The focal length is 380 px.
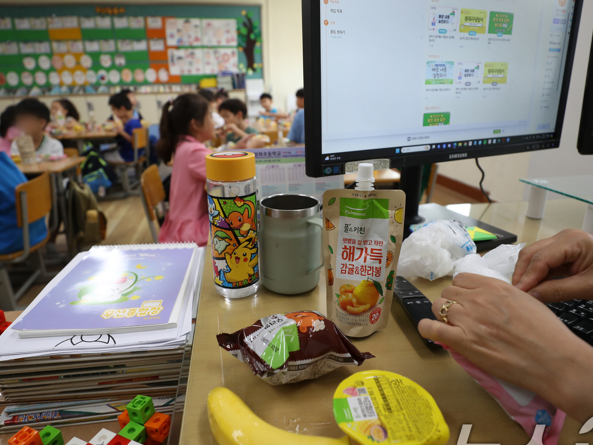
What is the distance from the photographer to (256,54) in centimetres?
602

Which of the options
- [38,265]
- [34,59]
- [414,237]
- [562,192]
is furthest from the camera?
[34,59]

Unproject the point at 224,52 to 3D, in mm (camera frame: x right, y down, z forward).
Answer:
(-1114, -2623, 5910)

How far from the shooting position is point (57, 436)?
45cm

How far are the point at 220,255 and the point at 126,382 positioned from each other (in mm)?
217

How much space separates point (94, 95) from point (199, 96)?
4706mm

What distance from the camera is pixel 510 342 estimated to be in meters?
0.37

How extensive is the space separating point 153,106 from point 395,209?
6.11 m

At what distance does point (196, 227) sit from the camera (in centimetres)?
170

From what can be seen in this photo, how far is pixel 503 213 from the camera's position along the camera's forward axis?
110 centimetres

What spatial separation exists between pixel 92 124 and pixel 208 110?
11.5ft

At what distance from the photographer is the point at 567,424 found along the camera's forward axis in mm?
376

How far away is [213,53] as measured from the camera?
588 centimetres

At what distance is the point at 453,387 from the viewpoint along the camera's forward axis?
426 mm

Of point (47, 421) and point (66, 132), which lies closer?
point (47, 421)

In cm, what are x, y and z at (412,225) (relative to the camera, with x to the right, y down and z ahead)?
(26, 1, 89)

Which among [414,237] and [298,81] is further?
[298,81]

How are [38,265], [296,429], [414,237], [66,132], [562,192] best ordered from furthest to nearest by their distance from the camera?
[66,132], [38,265], [562,192], [414,237], [296,429]

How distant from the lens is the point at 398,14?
662mm

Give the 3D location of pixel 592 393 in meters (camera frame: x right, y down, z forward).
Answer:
(0.25, 0.15, 0.34)

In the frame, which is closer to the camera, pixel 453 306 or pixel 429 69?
pixel 453 306

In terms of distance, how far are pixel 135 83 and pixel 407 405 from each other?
6.50 m

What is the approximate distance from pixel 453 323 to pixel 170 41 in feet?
21.0
